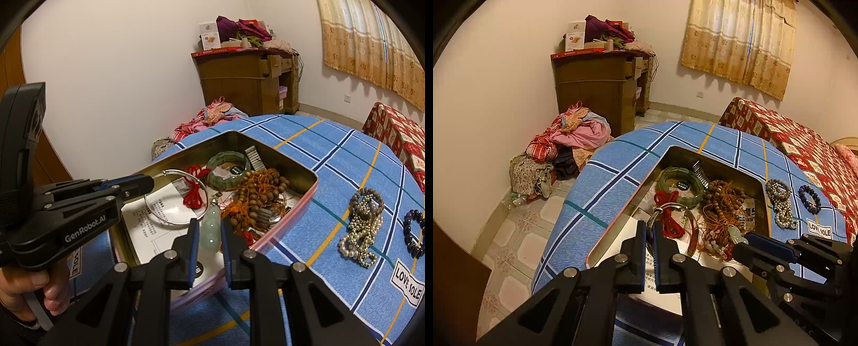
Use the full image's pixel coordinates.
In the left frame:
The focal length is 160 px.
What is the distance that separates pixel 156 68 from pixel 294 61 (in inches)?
57.37

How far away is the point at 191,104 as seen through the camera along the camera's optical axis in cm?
127.2

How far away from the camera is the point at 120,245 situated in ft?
0.416

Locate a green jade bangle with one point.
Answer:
(228, 170)

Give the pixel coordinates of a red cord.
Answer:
[193,191]

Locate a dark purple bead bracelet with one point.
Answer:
[412,234]

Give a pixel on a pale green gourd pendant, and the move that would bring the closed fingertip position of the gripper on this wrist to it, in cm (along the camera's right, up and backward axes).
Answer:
(211, 230), offset (0.2, 0.2, 1.5)

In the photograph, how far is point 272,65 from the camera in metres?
0.817

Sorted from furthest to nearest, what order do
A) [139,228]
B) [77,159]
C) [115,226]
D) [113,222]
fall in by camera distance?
1. [77,159]
2. [139,228]
3. [115,226]
4. [113,222]

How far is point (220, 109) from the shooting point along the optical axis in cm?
109.6

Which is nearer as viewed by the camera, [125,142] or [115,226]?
[115,226]

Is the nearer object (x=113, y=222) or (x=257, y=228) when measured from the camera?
(x=113, y=222)

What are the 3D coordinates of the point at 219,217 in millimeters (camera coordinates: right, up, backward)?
(9, -27, -124)

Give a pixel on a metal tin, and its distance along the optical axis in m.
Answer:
[305,170], 0.153 m

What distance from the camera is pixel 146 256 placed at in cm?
14.8

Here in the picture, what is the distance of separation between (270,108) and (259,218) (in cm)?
123.5

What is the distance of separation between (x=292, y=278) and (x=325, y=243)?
11.4 centimetres

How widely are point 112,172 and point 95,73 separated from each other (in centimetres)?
68.3

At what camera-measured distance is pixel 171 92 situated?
3.578 ft

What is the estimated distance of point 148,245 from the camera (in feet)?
0.522

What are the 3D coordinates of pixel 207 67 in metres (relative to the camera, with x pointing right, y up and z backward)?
(0.002, 0.918, -1.078)

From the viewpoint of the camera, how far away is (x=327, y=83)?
4.198 ft

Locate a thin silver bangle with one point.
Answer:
(169, 221)
